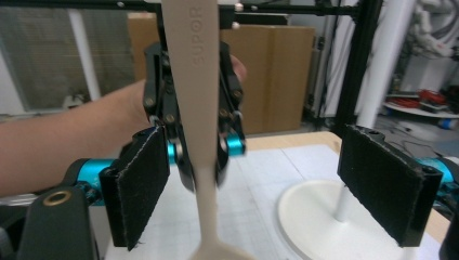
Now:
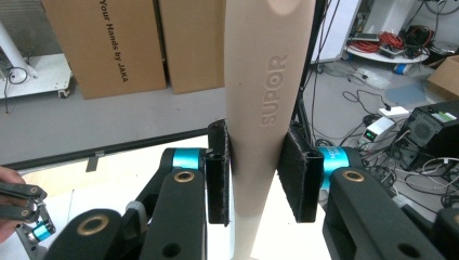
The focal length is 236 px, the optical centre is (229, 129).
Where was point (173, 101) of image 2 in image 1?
hidden
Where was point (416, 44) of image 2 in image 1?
[457, 101]
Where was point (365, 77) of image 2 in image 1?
[408, 130]
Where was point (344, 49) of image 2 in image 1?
[383, 104]
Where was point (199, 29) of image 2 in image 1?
[251, 80]
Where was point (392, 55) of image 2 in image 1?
[435, 110]
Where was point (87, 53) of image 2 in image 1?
hidden
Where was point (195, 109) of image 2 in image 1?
hidden
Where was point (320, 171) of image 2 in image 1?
on the gripper
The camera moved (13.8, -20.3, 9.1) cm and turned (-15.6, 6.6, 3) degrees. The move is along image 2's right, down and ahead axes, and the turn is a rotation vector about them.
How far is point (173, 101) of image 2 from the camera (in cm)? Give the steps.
In image 1: hidden, so can't triangulate
Depth by eye: about 186.0 cm
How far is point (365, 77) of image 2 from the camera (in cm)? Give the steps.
In image 1: (408, 130)
Lens distortion: small
Without the rotation = (408, 130) rotated by (15.6, -6.6, -3) degrees = (373, 58)
Shift in y = 58 - 77 = -19 px
Pixels from centre = 58 - 129 = -71 px
Depth = (focal length * move down - pixels from centre * move ahead) / shift = (236 * (-20.3) - (-71) * 9.1) / (-19) = (-4790.8 - (-646.1)) / (-19) = -4144.7 / (-19) = 218.1 cm
